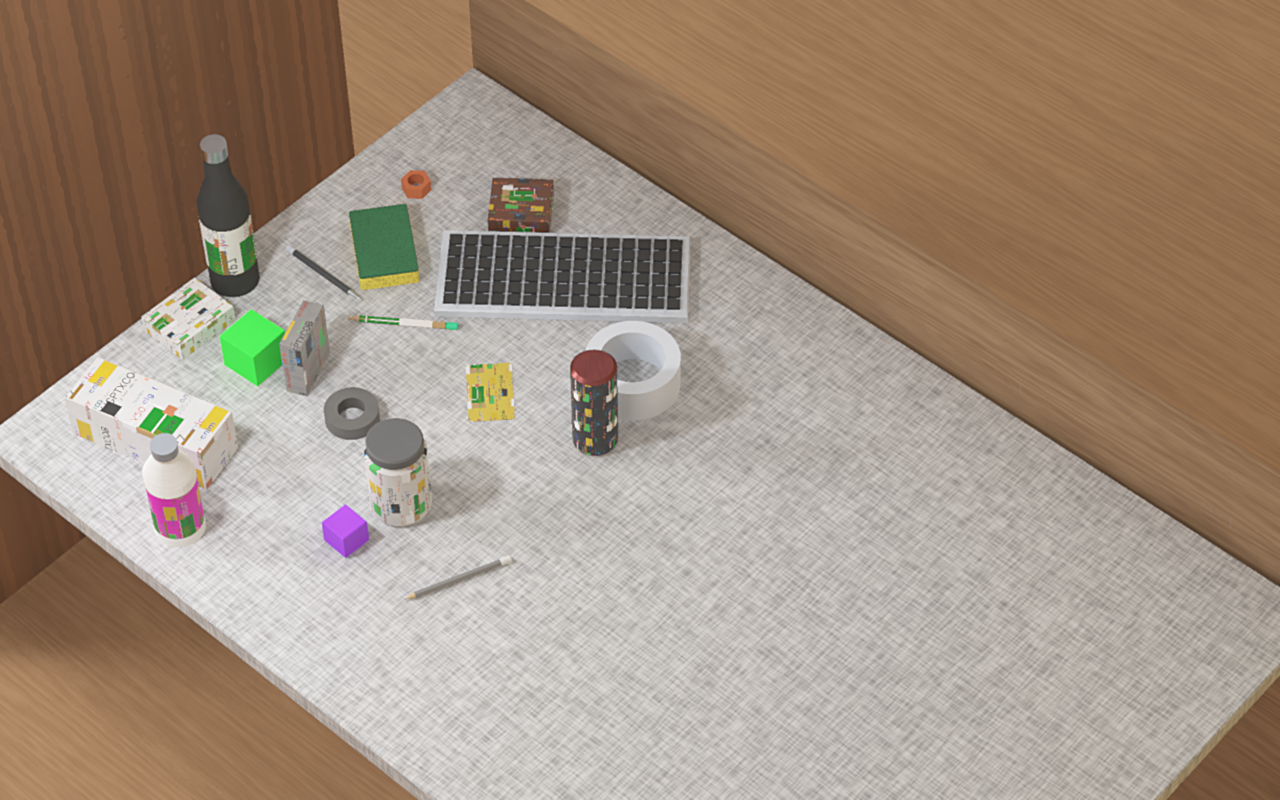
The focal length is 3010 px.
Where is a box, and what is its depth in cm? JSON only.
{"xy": [188, 318], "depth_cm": 354.7}
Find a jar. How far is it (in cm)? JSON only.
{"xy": [397, 472], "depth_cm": 330.7}
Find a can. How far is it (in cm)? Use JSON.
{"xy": [594, 402], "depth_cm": 336.9}
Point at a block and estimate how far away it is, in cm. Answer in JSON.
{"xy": [345, 531], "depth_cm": 333.6}
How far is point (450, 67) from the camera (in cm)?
482.0
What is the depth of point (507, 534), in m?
3.377
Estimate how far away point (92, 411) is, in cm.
341.3
